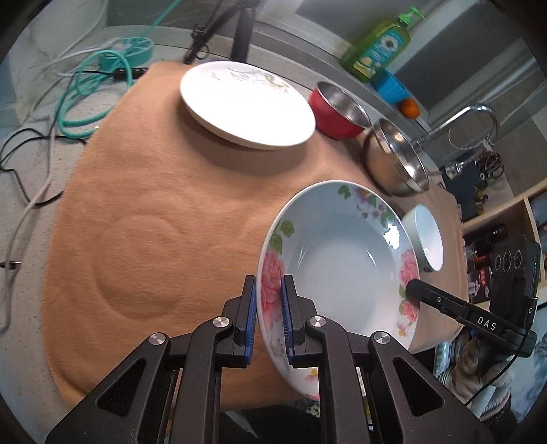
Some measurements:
* **white flat plate (x, y):** [246, 102]
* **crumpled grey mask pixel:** Not in view.
